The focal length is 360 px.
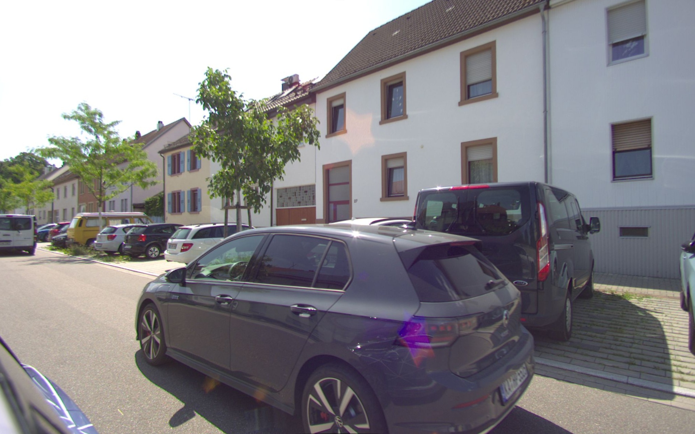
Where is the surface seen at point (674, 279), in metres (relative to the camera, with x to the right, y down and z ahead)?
(8.02, 1.50, 8.71)

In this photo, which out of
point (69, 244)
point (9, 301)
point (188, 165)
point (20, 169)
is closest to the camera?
point (9, 301)

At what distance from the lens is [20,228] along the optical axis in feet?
60.9

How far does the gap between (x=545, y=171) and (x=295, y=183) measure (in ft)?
37.0

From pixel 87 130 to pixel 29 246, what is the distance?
6057 mm

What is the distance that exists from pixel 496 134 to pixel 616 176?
340cm

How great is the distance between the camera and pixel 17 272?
11.7 metres

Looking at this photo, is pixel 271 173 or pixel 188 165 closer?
pixel 271 173

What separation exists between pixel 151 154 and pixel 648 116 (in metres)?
37.0

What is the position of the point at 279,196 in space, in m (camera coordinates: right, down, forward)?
(-3.33, -0.97, 19.23)

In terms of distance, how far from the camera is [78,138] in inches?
714

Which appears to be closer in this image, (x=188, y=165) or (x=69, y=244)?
(x=69, y=244)

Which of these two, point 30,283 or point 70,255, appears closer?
point 30,283

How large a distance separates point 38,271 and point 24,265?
3035 millimetres

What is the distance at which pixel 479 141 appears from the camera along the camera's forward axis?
11856mm

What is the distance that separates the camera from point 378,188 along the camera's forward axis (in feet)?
48.1

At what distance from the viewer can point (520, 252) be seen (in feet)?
5.82

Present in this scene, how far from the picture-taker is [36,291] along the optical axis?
8242 mm

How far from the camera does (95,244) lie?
1644cm

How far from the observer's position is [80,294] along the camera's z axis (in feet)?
26.2

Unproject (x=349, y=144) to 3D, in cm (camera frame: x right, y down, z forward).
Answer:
(32, -304, 1576)

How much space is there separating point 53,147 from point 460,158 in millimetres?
18115

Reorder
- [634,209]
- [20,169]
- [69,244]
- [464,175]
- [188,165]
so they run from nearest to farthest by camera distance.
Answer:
[634,209] < [464,175] < [69,244] < [188,165] < [20,169]
